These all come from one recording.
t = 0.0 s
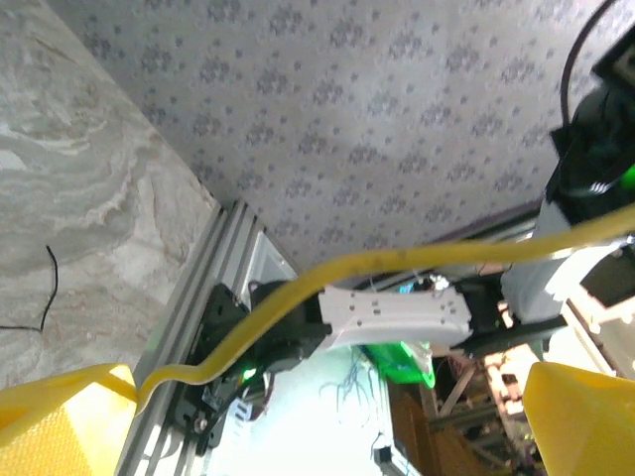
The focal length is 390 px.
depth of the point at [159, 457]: 34.9 cm
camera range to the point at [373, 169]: 66.9 cm
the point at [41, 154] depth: 37.1 cm
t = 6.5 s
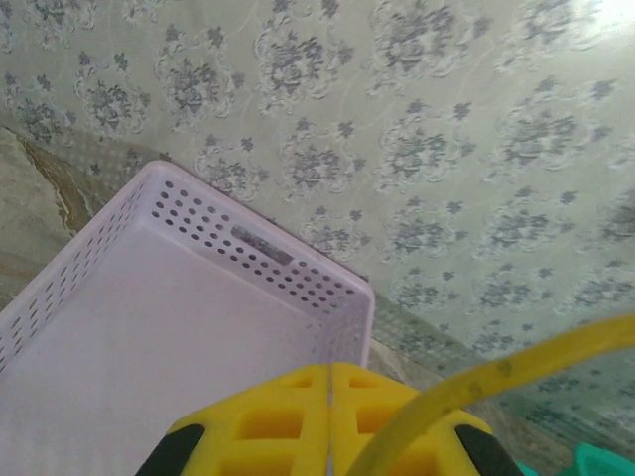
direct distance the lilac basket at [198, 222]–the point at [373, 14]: 24.0 cm
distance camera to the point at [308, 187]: 35.3 cm
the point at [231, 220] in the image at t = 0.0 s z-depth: 64.4 cm
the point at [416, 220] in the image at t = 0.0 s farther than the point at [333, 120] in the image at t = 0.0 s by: 10.8 cm
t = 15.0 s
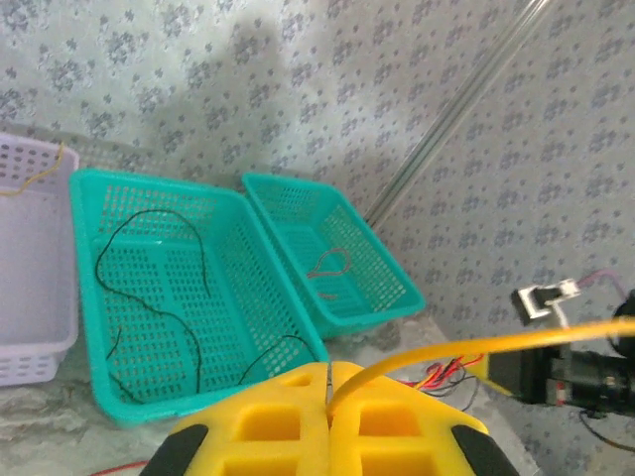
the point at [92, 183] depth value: 51.5 cm
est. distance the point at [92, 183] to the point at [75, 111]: 15.2 cm
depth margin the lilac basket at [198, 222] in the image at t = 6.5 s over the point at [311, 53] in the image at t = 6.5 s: 10.7 cm
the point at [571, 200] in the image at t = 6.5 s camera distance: 31.0 cm
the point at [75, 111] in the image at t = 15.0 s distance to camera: 58.3 cm
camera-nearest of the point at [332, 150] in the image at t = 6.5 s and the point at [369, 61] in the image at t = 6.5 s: the point at [369, 61] in the image at t = 6.5 s
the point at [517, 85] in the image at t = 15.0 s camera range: 85.5 cm
